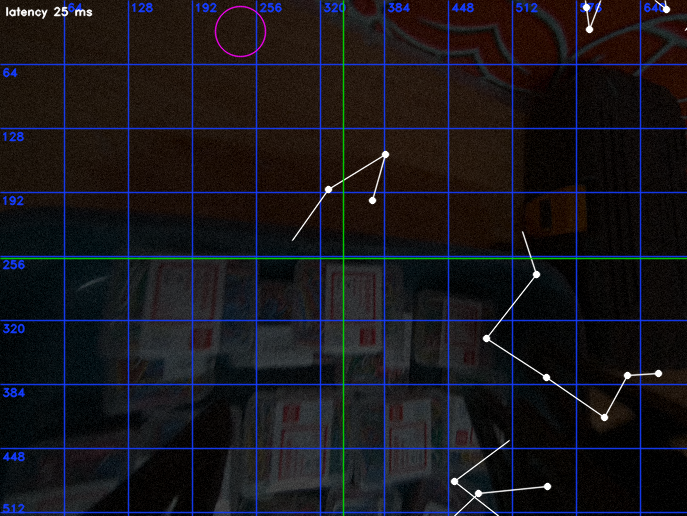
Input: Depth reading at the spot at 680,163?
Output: Maybe 0.237 m.
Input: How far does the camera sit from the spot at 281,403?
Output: Around 0.186 m.
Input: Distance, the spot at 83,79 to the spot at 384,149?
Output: They're about 0.215 m apart.
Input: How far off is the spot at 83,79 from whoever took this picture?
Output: Looks like 0.206 m.
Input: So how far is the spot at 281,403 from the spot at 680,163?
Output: Looks like 0.390 m.
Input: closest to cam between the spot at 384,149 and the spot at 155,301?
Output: Closer: the spot at 155,301
